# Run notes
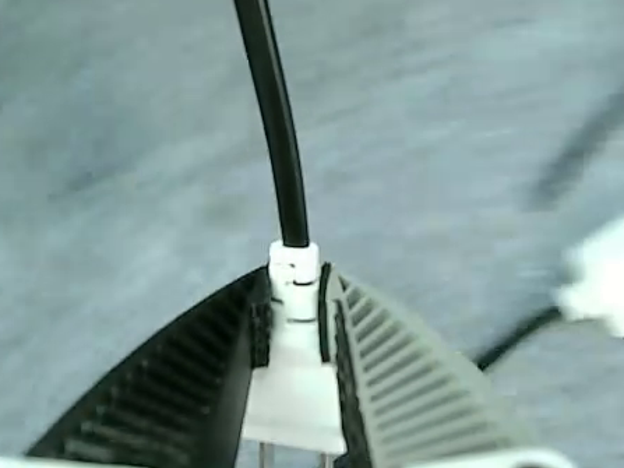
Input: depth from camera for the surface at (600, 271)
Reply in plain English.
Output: Maybe 19.7 cm.
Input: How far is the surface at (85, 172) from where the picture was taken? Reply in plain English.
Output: Estimated at 18.1 cm.
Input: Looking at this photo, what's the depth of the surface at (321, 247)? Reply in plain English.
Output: About 19.2 cm.
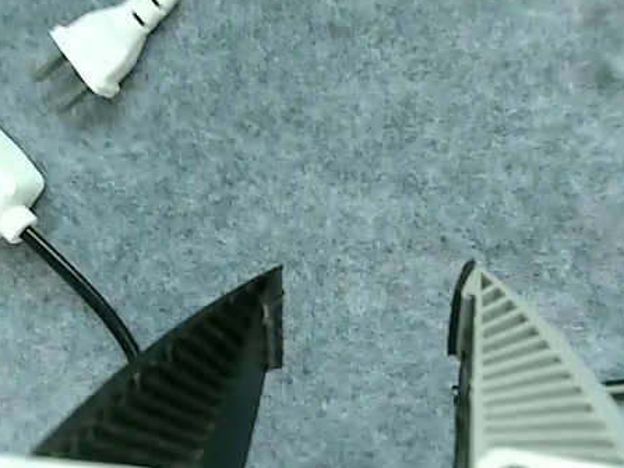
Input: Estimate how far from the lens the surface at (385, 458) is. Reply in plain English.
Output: Depth: 19.2 cm.
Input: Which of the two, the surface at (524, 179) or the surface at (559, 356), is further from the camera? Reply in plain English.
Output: The surface at (524, 179) is farther.
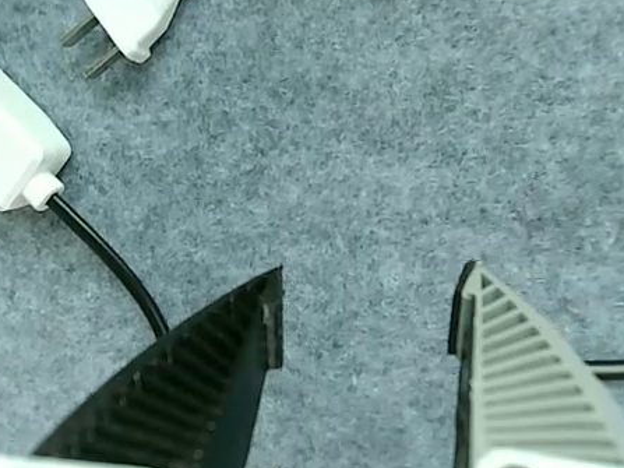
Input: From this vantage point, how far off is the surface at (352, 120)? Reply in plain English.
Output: I'd say 17.4 cm.
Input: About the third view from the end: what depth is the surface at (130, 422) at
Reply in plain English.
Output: I'd say 8.9 cm.
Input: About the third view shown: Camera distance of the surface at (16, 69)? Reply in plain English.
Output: 19.4 cm, roughly.
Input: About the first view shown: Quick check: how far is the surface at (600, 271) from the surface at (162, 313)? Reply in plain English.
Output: ~13.7 cm
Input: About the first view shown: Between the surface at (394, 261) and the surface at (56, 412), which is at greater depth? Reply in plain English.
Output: The surface at (56, 412), it's more distant.
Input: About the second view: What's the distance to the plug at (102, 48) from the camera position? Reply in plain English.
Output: Looks like 17.4 cm.
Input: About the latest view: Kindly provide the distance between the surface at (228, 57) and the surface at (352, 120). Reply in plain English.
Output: Estimated: 4.0 cm.
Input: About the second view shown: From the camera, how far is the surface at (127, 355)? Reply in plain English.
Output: Estimated at 20.4 cm.
